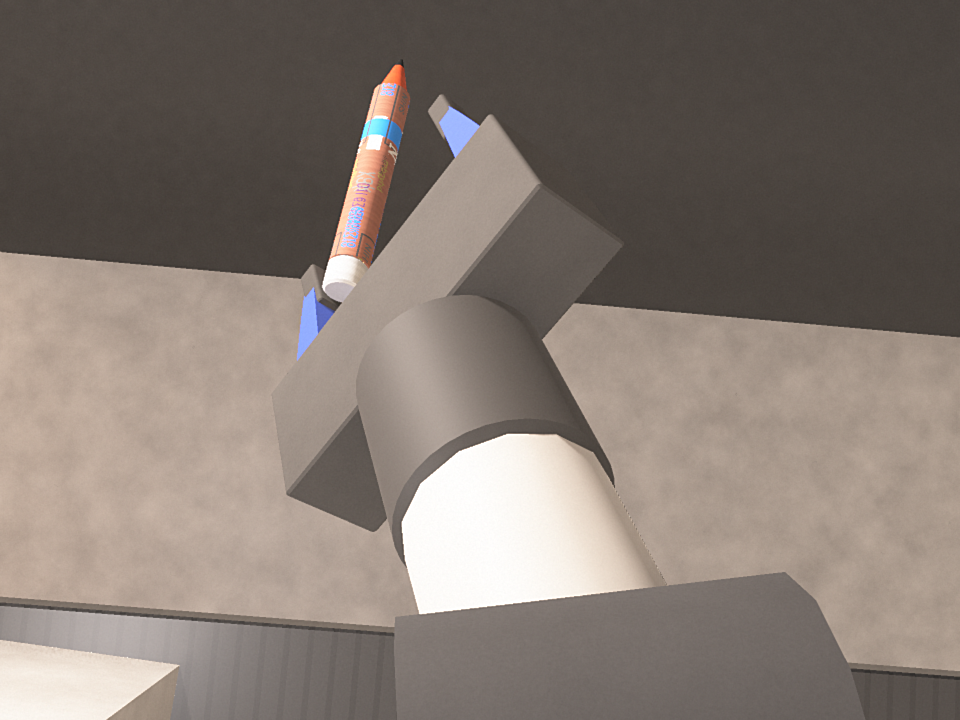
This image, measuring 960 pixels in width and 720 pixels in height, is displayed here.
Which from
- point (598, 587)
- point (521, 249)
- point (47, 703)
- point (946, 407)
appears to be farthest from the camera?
point (946, 407)

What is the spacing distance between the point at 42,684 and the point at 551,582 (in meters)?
0.48

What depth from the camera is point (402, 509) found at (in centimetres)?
23.7

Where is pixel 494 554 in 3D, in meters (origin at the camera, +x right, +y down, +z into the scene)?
(0.003, 0.037, 0.204)

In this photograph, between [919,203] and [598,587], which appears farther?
[919,203]

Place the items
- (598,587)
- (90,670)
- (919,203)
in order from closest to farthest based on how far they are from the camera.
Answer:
(598,587) < (90,670) < (919,203)

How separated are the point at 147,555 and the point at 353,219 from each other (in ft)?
3.73

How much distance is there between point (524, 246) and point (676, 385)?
3.982ft

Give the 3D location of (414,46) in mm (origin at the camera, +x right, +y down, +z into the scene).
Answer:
(-39, -188, 636)

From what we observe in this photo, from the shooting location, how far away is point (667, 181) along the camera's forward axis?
0.87 meters

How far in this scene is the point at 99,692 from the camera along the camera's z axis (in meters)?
0.58

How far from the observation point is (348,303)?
328mm

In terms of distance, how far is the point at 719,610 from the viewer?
0.583 ft

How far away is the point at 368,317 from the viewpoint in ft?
1.02

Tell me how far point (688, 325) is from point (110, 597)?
2.812 ft

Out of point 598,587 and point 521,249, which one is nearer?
point 598,587

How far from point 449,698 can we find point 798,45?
1.691 feet

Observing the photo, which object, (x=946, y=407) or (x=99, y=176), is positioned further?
(x=946, y=407)

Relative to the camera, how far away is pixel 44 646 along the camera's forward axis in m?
0.68

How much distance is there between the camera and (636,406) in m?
1.46

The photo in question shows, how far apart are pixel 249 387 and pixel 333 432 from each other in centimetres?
117.0

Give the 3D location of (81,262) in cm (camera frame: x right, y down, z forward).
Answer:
(-54.1, -13.2, 144.4)

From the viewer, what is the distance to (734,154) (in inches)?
30.90
